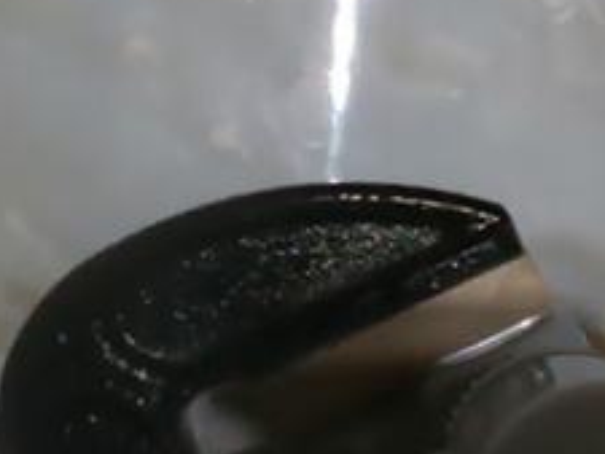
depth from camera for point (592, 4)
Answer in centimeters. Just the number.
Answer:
30.8
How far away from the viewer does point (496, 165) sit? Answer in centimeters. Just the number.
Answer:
31.0
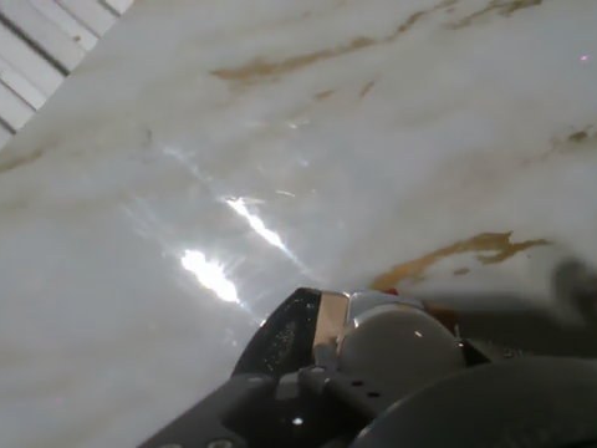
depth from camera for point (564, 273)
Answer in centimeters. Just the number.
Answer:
31.9
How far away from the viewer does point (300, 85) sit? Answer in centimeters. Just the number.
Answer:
32.7
